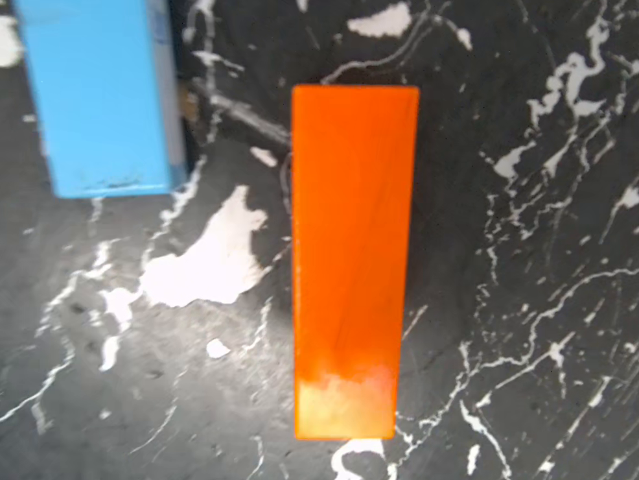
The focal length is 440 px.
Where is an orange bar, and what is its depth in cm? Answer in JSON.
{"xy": [352, 126], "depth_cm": 10.0}
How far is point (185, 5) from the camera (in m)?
0.10
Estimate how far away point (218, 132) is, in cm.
11.4
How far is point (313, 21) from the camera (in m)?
0.11
